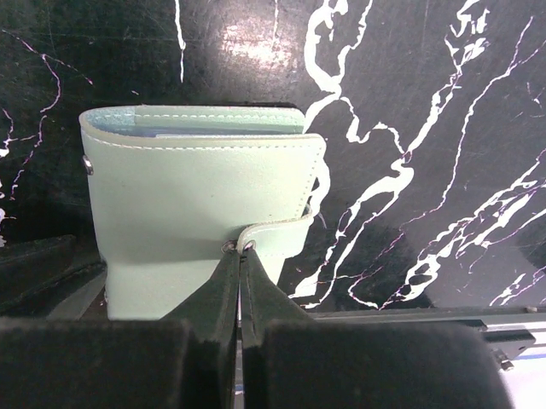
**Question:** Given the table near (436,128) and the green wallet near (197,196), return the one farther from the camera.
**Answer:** I'd go with the table.

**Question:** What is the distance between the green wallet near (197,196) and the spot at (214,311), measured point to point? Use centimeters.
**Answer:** Roughly 5.3 cm in a straight line.

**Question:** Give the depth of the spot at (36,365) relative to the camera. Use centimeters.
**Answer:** Around 3.0 cm.

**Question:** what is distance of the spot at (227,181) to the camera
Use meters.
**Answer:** Looks like 0.126 m.

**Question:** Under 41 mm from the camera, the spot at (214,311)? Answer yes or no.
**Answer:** No.

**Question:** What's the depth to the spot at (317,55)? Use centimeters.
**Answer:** About 12.3 cm from the camera.

